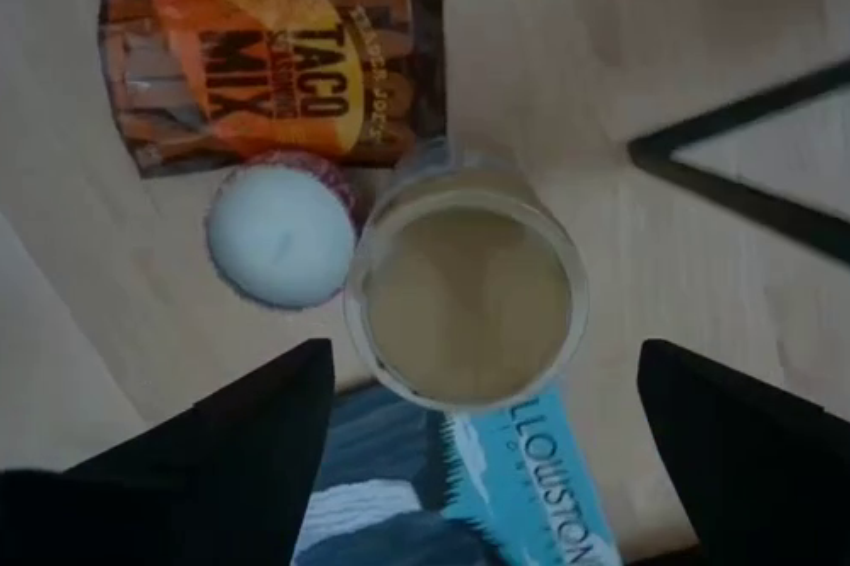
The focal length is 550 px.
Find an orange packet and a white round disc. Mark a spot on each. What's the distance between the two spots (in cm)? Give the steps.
Orange packet: at (269, 63), depth ≈ 20.7 cm
White round disc: at (283, 230), depth ≈ 20.7 cm
Offset across the image ≈ 6.3 cm
Depth offset = 20.7 - 20.7 = 0.0 cm
Straight-line distance = √(offset across the image² + depth offset²) = √(6.3² + 0.0²) = 6.3 cm
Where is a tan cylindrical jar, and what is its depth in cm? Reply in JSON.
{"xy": [470, 299], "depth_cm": 13.3}
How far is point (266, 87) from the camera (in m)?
0.209
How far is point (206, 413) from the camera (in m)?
0.072
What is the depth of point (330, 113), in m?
0.216
